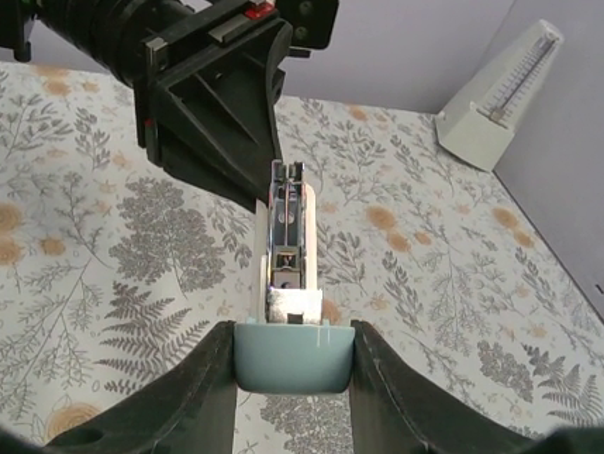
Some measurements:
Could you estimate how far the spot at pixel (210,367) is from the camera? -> 106 mm.
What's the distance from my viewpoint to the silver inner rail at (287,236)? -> 161 mm.
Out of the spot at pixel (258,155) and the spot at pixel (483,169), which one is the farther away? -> The spot at pixel (483,169).
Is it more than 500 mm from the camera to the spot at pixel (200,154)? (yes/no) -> No.
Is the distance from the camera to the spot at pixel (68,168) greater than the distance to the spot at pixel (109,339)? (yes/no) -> Yes.
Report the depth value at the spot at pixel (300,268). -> 160 mm.
